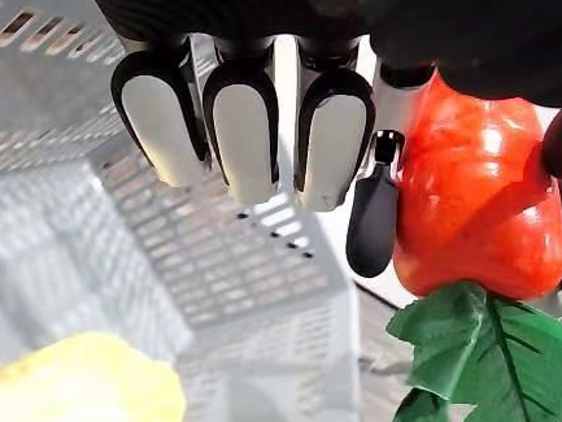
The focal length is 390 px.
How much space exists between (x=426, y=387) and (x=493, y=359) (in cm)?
2.2

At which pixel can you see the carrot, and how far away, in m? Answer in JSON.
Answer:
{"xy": [479, 212], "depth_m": 0.105}

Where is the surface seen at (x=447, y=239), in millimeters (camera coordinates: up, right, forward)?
(-8, 48, 110)

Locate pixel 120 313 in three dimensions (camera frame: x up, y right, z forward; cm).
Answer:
(-9.0, -14.1, 34.0)

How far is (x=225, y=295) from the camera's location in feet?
1.273

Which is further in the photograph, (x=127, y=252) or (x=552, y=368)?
(x=127, y=252)

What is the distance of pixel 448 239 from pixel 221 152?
0.068 metres

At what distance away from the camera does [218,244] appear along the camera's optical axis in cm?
38.1

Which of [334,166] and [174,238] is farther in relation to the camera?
[174,238]

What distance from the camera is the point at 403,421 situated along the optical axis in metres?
0.126

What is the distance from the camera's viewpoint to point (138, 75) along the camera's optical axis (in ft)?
0.286

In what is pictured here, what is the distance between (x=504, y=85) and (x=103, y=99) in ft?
0.963

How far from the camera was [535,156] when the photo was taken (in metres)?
0.107

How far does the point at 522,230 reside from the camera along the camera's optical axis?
0.103 m

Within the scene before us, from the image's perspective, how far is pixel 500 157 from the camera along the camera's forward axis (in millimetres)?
106

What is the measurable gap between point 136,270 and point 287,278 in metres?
0.144

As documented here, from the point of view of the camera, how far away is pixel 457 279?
11.3 cm
